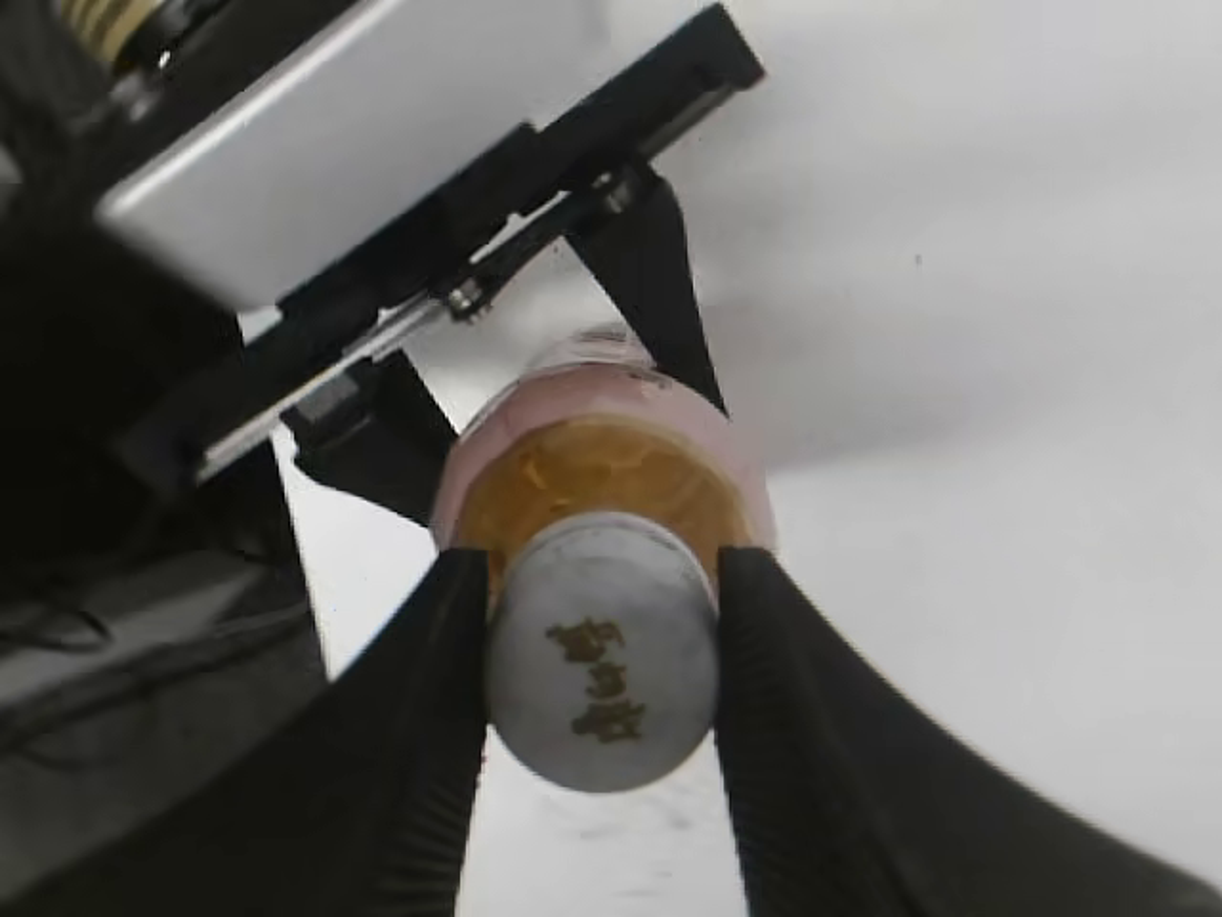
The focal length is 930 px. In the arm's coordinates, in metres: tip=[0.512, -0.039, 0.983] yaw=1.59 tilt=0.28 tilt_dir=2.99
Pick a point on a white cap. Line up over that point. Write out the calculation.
White cap: pixel (602, 656)
Going straight down, the gripper lands at: (606, 619)
Offset right in the picture: about -0.001 m
Offset up in the picture: about 0.000 m
Picture right, in the arm's axes = (cos(yaw), sin(yaw)) = (cos(1.59), sin(1.59)) = (-0.019, 1.000)
Picture up, in the arm's axes = (-sin(yaw), cos(yaw)) = (-1.000, -0.019)
Move = offset right * picture right + offset up * picture up = -0.001 * (-0.019, 1.000) + 0.000 * (-1.000, -0.019) = (0.000, -0.001) m
Goal = tip + move = (0.512, -0.039) + (0.000, -0.001) = (0.512, -0.040) m
Distance to move = sqrt(0.000^2 + (-0.001)^2) = 0.001 m
Lined up already (within 0.02 m)? 0.001 < 0.02, so yes
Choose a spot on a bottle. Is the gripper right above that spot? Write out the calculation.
Bottle: pixel (594, 469)
Going straight down, the gripper lands at: (606, 619)
Offset right in the picture: about 0.000 m
Offset up in the picture: about 0.014 m
Picture right, in the arm's axes = (cos(yaw), sin(yaw)) = (cos(1.59), sin(1.59)) = (-0.019, 1.000)
Picture up, in the arm's axes = (-sin(yaw), cos(yaw)) = (-1.000, -0.019)
Move = offset right * picture right + offset up * picture up = 0.000 * (-0.019, 1.000) + 0.014 * (-1.000, -0.019) = (-0.014, 0.000) m
Goal = tip + move = (0.512, -0.039) + (-0.014, 0.000) = (0.498, -0.039) m
Distance to move = sqrt((-0.014)^2 + 0.000^2) = 0.014 m
Lined up (within 0.02 m)? 0.014 < 0.02, so yes
